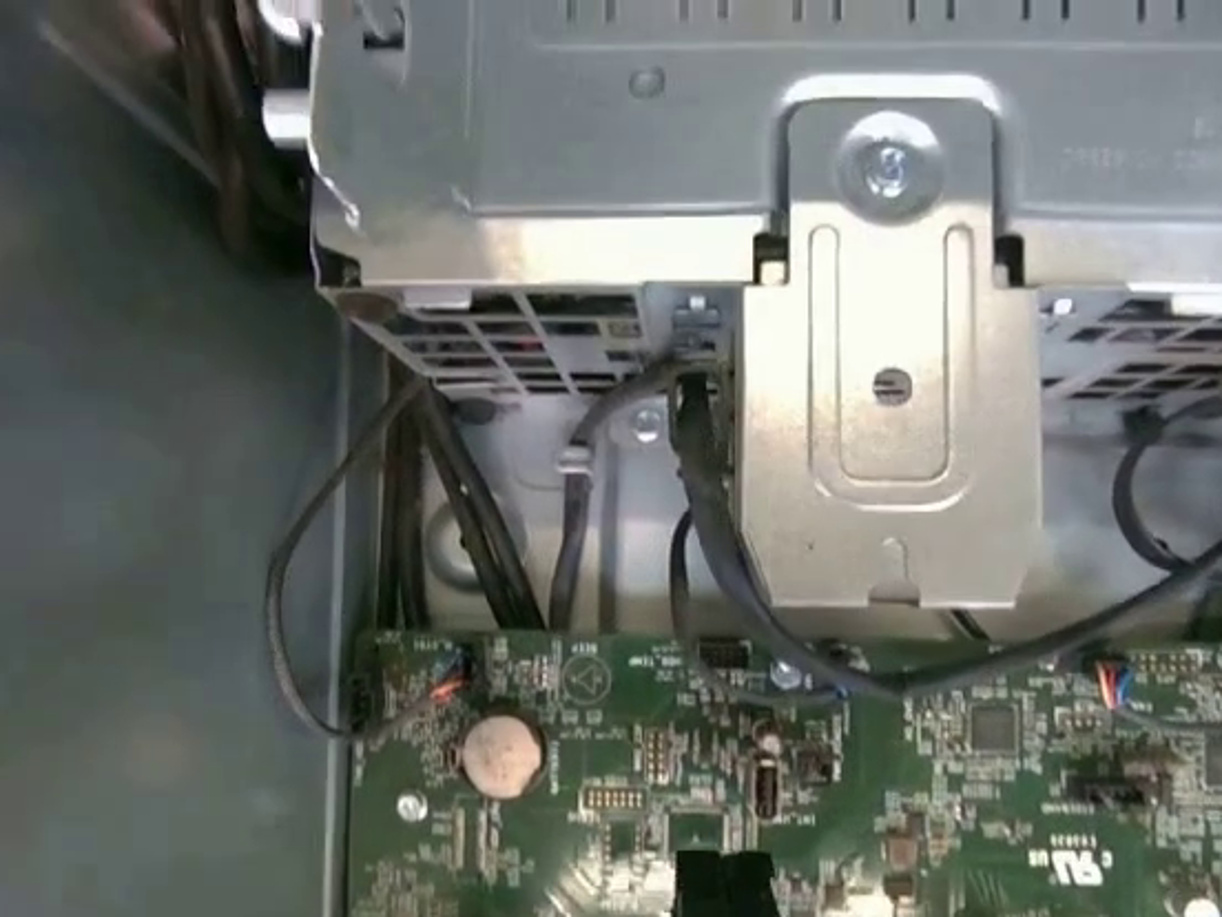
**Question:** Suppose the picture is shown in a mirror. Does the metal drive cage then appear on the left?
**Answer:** Yes

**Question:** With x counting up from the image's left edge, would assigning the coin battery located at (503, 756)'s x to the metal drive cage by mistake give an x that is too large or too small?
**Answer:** Too small

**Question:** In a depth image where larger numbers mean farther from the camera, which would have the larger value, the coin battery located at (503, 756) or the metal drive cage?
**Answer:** The coin battery

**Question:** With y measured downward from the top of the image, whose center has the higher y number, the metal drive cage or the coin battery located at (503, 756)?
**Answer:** The coin battery

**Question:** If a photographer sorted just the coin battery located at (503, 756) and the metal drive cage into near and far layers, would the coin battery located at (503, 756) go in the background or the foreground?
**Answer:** The background

